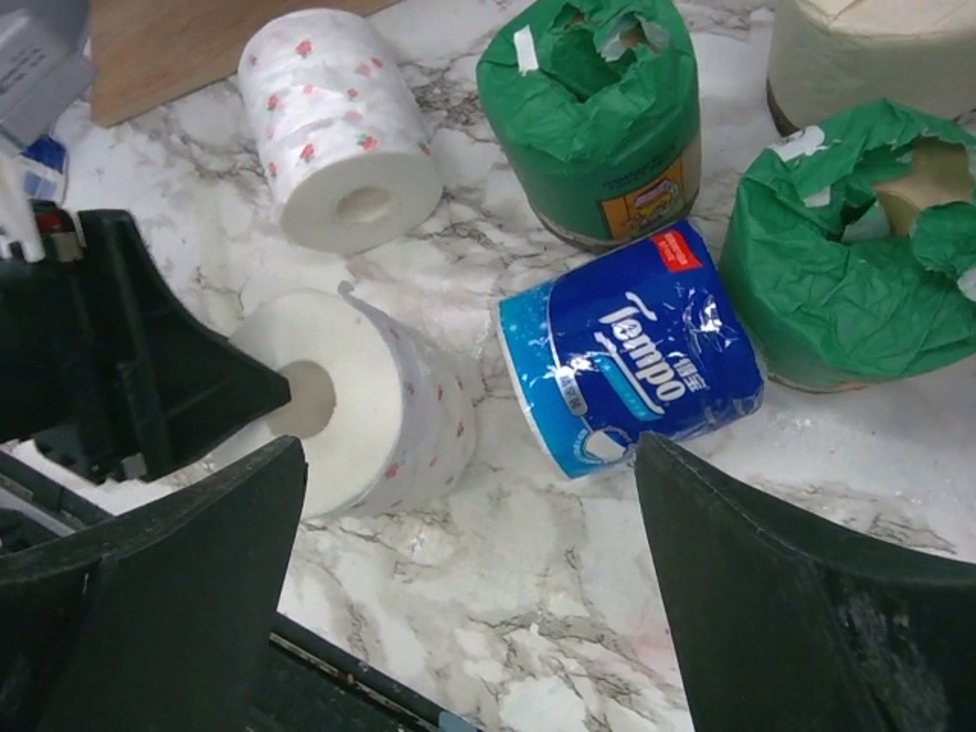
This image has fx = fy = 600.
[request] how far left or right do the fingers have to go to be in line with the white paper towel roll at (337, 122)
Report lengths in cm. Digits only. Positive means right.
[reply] -8.3
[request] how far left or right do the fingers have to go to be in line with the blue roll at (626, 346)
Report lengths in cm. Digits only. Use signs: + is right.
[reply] 6.9
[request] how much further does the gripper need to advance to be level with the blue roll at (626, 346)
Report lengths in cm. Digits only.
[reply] 10.6
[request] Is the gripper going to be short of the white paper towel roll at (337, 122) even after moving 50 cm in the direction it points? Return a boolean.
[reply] False
